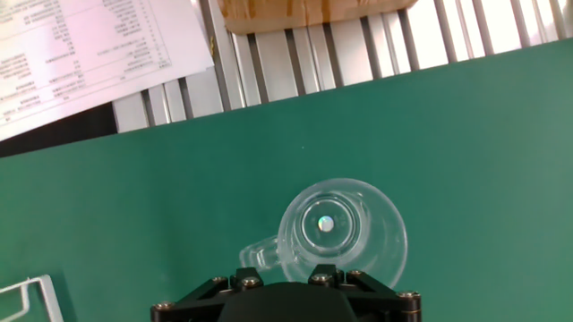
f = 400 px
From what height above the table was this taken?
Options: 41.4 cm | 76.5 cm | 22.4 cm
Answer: 41.4 cm
